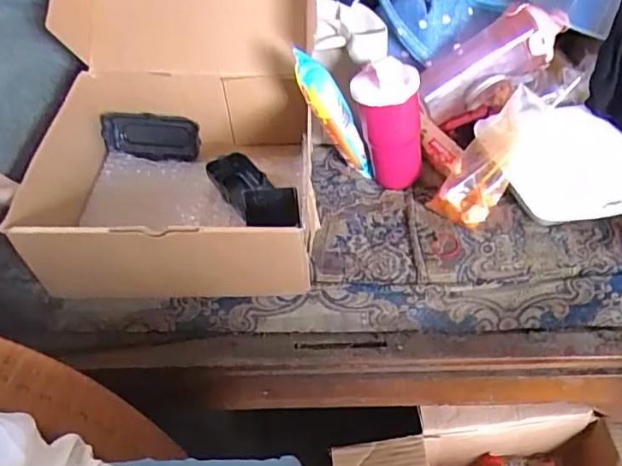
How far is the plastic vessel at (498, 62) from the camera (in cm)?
73.0
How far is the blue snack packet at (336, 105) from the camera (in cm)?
63.8
